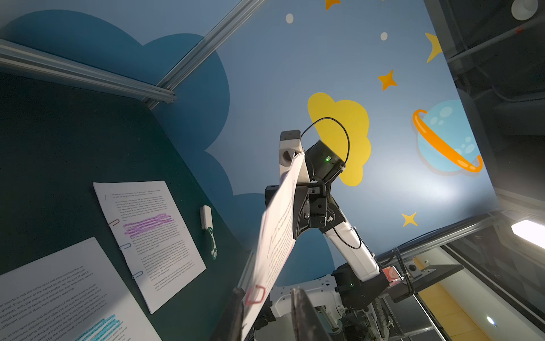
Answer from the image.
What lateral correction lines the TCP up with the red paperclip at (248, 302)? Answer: left: 0.4 inches
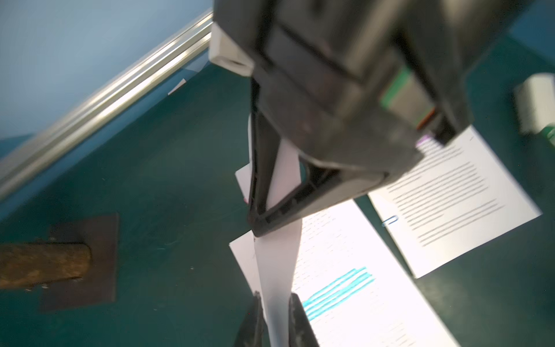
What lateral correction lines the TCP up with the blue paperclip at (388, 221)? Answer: right: 7.3 inches
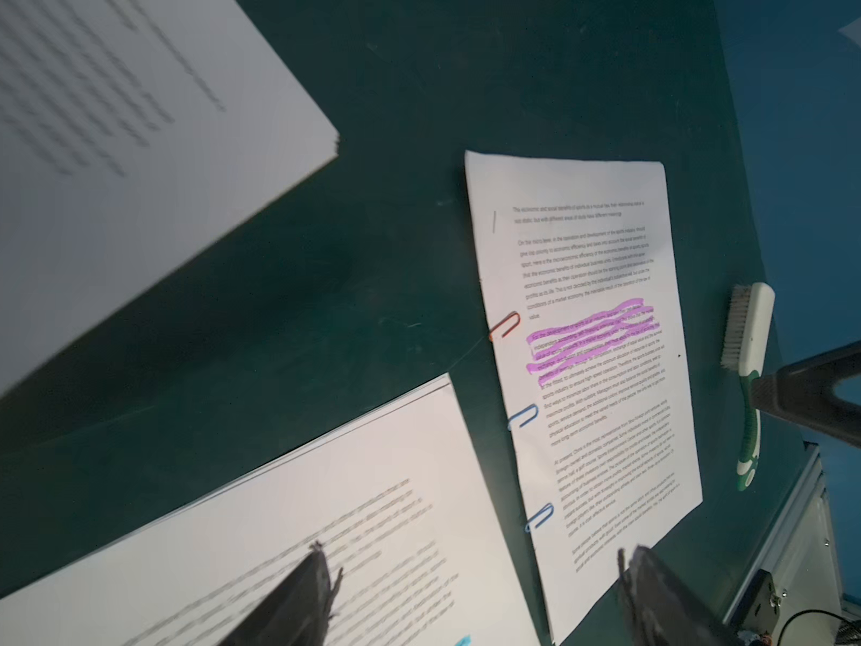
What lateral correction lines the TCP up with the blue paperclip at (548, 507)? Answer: right: 1.8 inches
